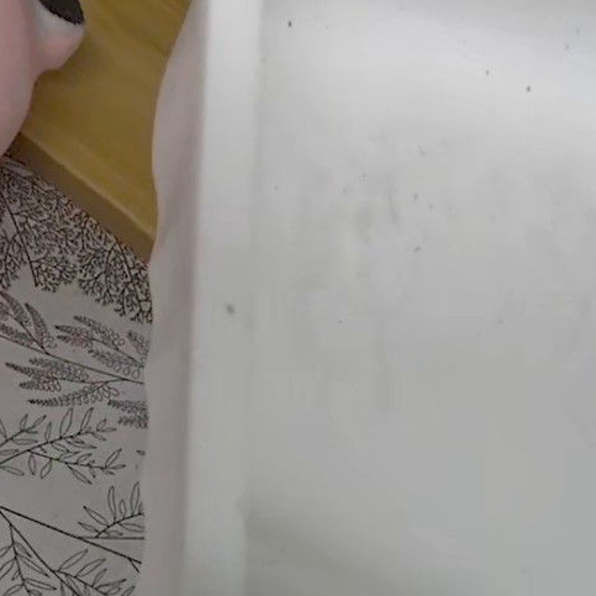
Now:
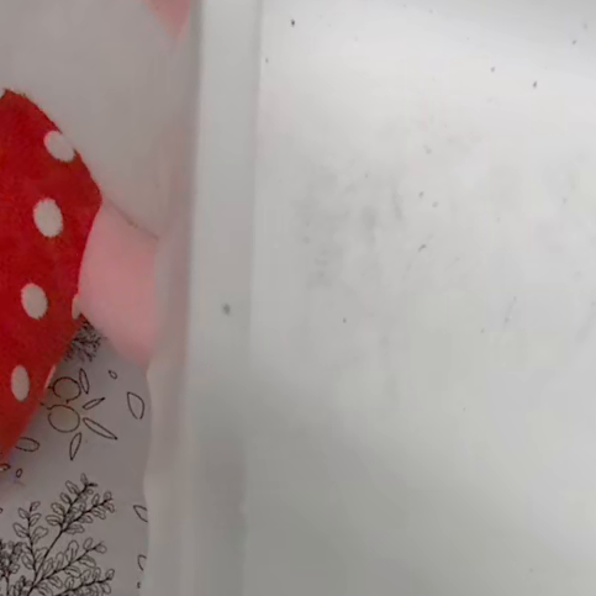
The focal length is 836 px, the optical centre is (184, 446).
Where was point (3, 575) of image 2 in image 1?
out of view
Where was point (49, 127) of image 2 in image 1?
out of view
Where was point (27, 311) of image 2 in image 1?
out of view
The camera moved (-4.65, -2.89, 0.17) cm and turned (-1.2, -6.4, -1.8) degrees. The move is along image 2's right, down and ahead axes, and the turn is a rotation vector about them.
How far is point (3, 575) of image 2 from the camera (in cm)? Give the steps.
In image 1: out of view, so can't triangulate
Estimated depth: about 22.2 cm
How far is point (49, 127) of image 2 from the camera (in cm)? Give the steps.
In image 1: out of view, so can't triangulate
Estimated depth: about 20.5 cm
